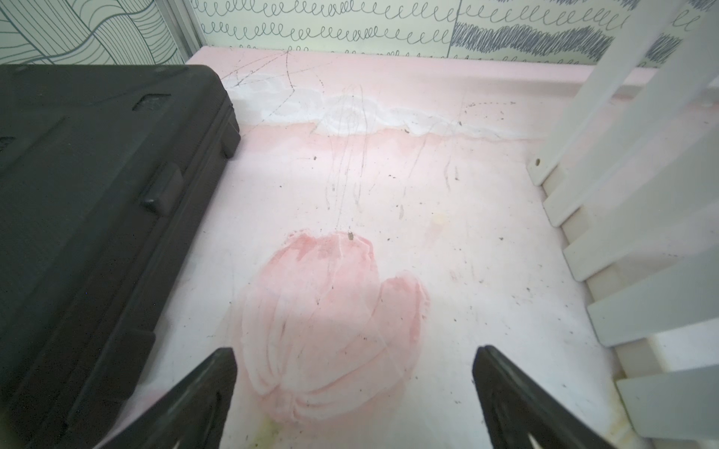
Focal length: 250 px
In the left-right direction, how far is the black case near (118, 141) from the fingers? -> Left 137 mm.
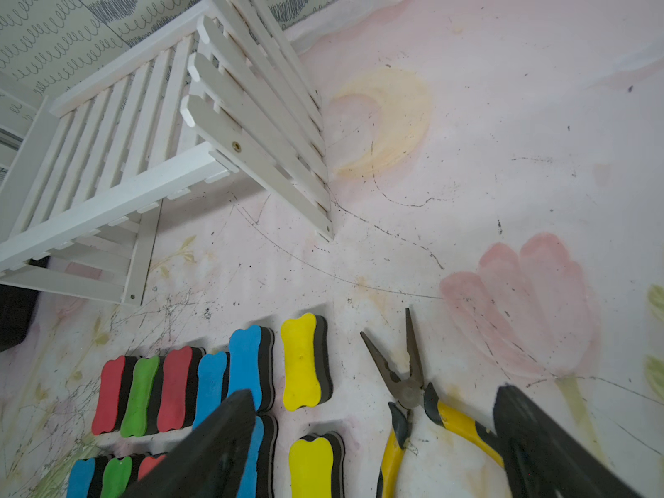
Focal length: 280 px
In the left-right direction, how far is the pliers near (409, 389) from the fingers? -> Right 28 mm.
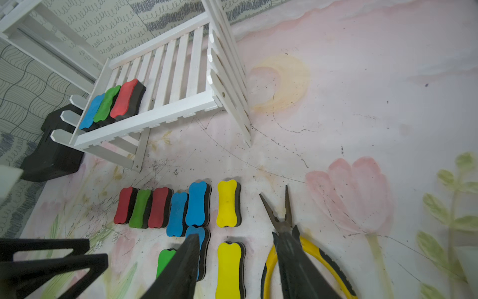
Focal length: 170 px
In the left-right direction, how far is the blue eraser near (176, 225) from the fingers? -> Left 107 mm.
